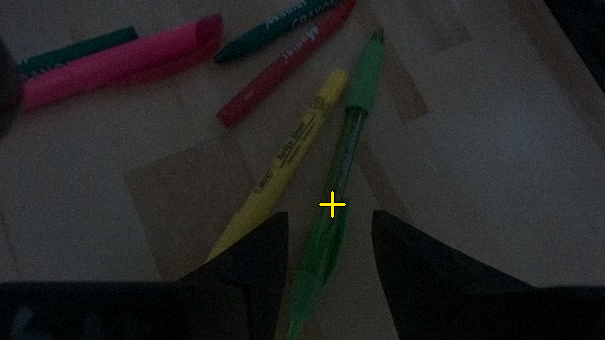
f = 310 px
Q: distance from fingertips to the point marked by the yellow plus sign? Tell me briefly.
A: Roughly 0.014 meters.
